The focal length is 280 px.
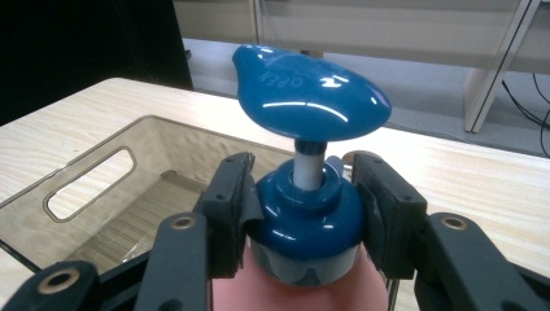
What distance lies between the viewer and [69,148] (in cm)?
39.1

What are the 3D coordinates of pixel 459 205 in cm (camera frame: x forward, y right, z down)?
(26.8, 17.7, 4.8)

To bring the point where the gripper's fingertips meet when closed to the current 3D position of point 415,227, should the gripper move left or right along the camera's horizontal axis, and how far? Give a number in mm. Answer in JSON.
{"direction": "right", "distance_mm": 26}

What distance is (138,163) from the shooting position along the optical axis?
0.30 m

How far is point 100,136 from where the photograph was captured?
0.41 meters

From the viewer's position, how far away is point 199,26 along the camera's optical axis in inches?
70.17

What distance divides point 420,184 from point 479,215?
56 mm

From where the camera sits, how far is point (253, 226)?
0.08 metres

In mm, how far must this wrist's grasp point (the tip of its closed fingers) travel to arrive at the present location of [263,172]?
148

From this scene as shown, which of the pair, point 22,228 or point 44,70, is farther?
point 44,70

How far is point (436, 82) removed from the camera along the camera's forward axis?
183.5cm

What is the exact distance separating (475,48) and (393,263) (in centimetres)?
149.7

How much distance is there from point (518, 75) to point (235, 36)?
1.87 m

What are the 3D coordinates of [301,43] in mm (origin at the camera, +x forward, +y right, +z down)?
(1563, 150, -622)

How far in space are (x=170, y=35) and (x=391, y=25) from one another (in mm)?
1031

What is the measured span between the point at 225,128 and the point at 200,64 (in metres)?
2.23

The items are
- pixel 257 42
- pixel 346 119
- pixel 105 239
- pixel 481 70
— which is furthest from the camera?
pixel 257 42

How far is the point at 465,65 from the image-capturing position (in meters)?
1.27

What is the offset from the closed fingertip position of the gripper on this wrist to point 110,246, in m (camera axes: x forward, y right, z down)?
(0.145, -0.159, 0.078)

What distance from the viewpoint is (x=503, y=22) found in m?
1.12

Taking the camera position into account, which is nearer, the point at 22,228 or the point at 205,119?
the point at 22,228

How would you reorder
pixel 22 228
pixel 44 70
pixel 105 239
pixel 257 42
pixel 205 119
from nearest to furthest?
1. pixel 22 228
2. pixel 105 239
3. pixel 205 119
4. pixel 44 70
5. pixel 257 42

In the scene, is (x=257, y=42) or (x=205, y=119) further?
(x=257, y=42)

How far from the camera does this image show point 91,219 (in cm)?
26.3

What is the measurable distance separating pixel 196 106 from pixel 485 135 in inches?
58.77

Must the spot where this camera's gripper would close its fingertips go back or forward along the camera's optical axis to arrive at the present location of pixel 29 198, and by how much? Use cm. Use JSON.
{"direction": "forward", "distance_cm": 10.2}

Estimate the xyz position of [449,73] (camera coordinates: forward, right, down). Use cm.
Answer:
(191.9, 119.8, -56.4)
